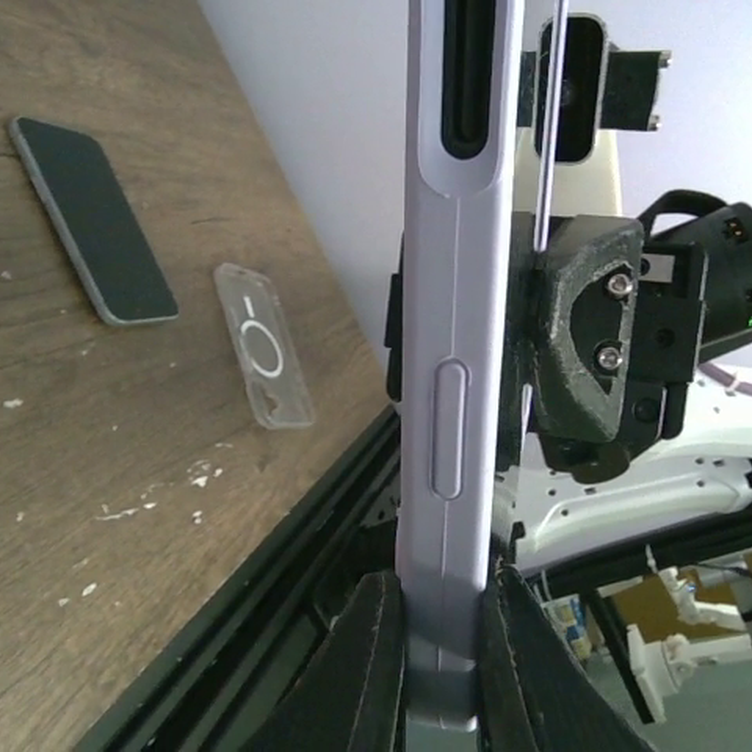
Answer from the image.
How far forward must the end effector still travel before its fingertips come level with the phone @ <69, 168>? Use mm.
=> Approximately 358 millimetres.
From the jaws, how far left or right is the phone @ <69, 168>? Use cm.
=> 25 centimetres to the left.
